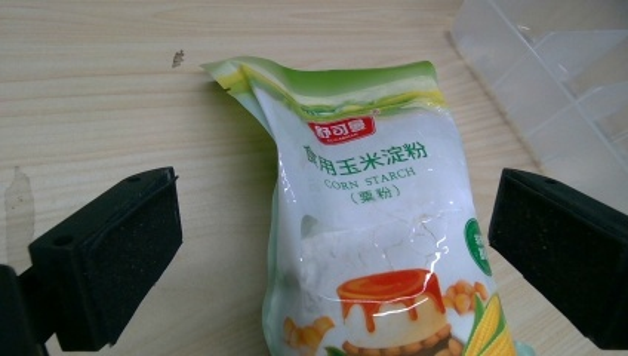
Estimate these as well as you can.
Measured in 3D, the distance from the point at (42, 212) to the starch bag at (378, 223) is 0.148 m.
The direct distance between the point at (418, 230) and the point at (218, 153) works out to 0.114 m.
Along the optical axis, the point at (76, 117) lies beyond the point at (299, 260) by 0.052 m.
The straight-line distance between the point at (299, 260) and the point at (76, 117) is 0.143 m.
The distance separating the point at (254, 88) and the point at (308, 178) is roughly 0.051 m.
